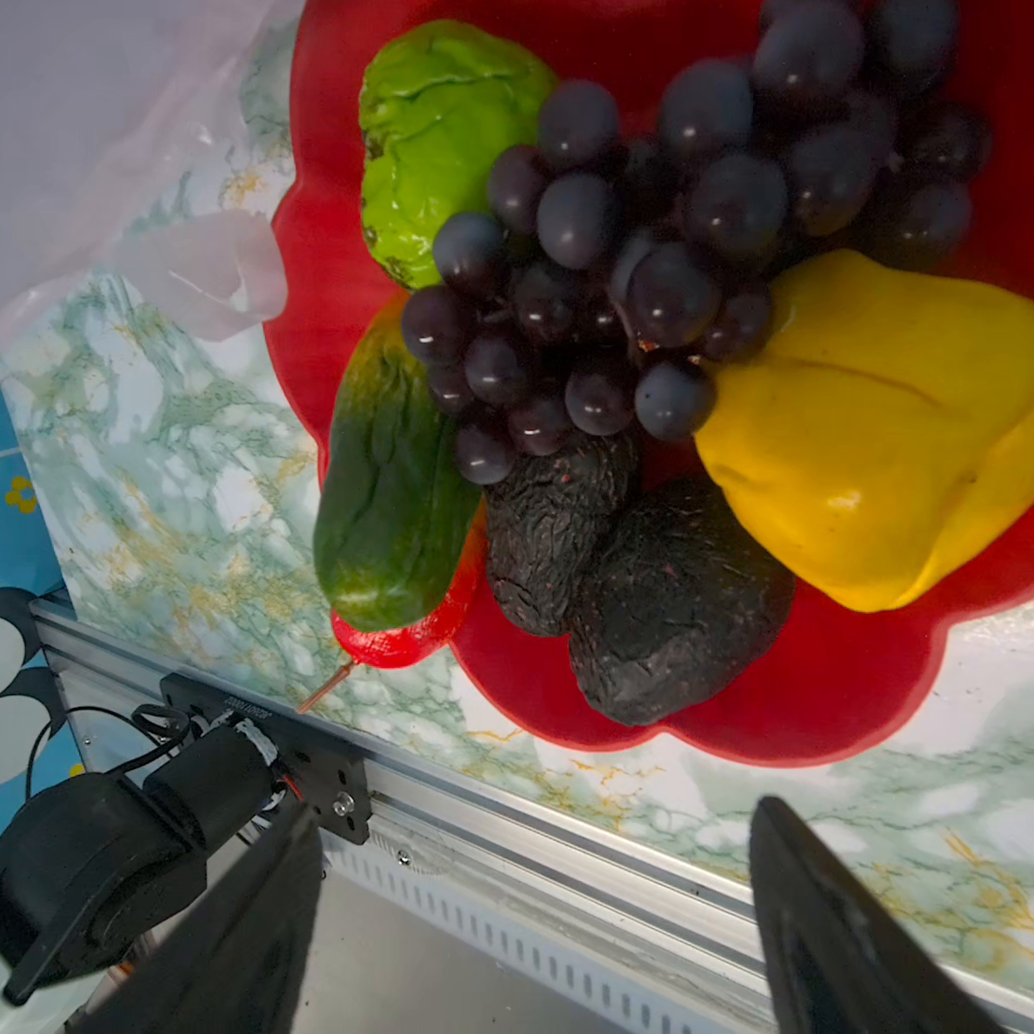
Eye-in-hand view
Question: Before the grasp: does the yellow fruit seen at x=882, y=441 fit within a 100 mm grip aperture?
Answer: Yes.

Question: Tell me: the yellow fruit seen at x=882, y=441 or the avocado seen at x=685, y=593, which is nearer the camera?
Answer: The yellow fruit.

